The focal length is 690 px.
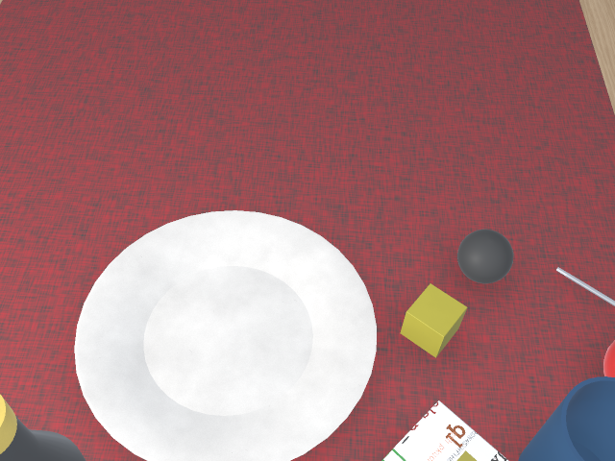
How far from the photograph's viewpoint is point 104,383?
0.549 meters

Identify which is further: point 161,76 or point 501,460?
point 161,76

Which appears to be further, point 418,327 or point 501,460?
point 418,327

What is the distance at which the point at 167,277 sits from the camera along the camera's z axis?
24.50 inches

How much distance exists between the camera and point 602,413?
50.0 cm

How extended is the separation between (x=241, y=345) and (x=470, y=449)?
20.9cm

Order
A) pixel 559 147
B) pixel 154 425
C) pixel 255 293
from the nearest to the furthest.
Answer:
1. pixel 154 425
2. pixel 255 293
3. pixel 559 147

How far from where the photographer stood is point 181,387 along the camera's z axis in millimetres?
562

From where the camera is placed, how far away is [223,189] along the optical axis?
697mm

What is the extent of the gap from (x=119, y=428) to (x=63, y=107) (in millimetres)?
392

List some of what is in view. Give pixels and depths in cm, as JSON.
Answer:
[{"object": "plate", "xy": [226, 340], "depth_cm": 58.9}, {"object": "cube", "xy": [432, 320], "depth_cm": 57.0}, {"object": "ball", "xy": [485, 256], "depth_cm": 60.2}]

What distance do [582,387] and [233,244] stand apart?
0.324m

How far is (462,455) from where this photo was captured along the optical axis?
468 millimetres

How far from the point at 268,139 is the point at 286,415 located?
314 millimetres

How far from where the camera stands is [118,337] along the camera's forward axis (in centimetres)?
58.0

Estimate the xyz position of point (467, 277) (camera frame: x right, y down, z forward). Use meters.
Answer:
(0.145, 0.042, 0.627)

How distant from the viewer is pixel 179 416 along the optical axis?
54.3 cm

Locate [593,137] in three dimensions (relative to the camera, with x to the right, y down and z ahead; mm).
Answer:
(314, -102, 760)
